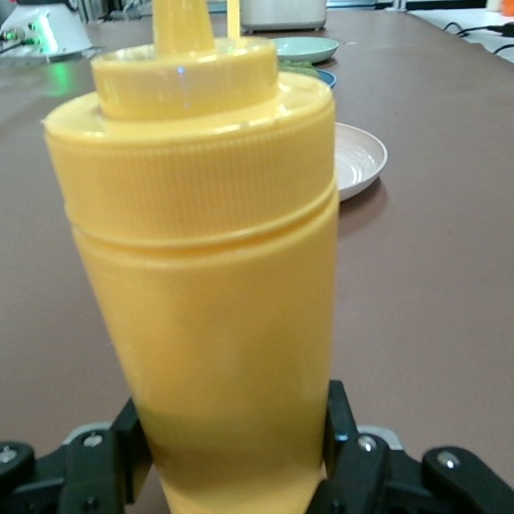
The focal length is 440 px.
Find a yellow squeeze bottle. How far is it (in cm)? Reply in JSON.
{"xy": [194, 165], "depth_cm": 6.3}
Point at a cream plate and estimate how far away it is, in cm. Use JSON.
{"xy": [360, 154], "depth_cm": 46.1}
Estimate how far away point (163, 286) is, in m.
0.07
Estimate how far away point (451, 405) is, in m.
0.21
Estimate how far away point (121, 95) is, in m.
0.06
